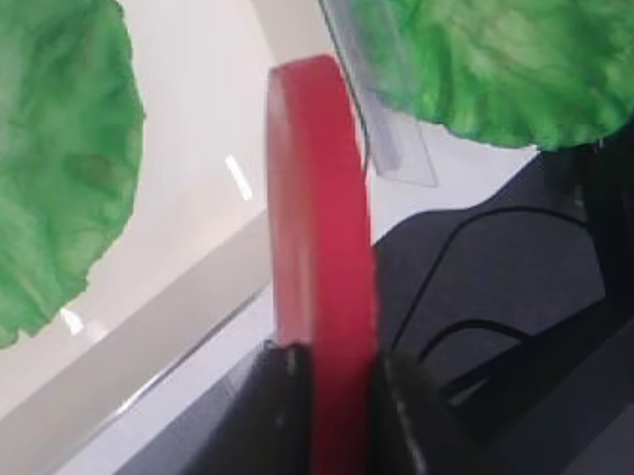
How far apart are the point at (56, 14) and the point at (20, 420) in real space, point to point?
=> Roughly 12.3 cm.
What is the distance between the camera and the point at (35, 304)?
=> Roughly 26.2 cm.
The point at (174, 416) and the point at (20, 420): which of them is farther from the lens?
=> The point at (174, 416).
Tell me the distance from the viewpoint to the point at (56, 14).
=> Roughly 24.7 cm.
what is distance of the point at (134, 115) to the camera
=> Roughly 26.9 cm.
